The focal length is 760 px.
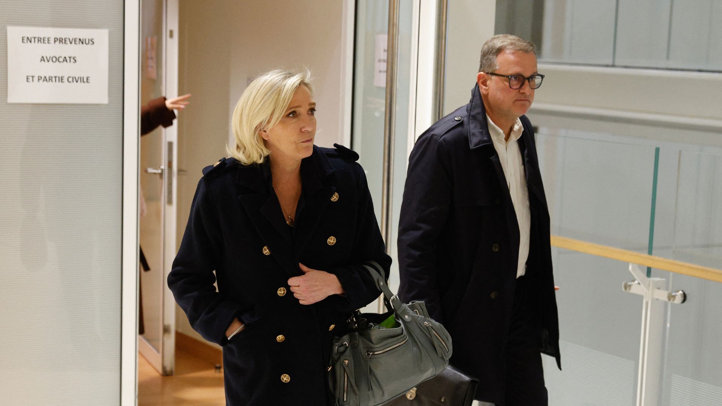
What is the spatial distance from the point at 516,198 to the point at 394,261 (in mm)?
1360

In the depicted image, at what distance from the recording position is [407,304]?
1993 mm

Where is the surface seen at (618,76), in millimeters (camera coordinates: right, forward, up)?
(2496, 7410, 1223)

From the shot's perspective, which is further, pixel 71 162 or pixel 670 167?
pixel 670 167

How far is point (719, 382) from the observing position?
3.10 metres

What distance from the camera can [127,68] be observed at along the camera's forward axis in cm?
284

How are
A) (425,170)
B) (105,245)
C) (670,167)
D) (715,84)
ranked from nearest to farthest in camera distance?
(425,170) < (105,245) < (670,167) < (715,84)

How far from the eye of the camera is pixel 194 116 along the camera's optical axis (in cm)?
485

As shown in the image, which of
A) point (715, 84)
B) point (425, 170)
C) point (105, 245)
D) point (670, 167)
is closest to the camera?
point (425, 170)

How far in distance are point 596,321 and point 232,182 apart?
246 centimetres

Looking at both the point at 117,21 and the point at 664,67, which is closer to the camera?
the point at 117,21

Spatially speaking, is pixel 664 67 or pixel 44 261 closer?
pixel 44 261

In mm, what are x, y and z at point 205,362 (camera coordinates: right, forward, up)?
(-968, 4770, -994)

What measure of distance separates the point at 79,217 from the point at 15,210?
219 millimetres

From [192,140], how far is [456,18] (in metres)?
2.02

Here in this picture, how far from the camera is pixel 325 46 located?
3967 mm

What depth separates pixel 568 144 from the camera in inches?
194

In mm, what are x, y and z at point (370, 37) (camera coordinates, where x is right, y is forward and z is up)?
(46, 3631, 789)

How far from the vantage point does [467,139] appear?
2469 mm

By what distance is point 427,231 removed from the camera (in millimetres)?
2361

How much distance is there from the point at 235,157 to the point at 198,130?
307 cm

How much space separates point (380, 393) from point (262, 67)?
2.96 metres

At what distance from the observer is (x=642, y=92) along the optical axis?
7152mm
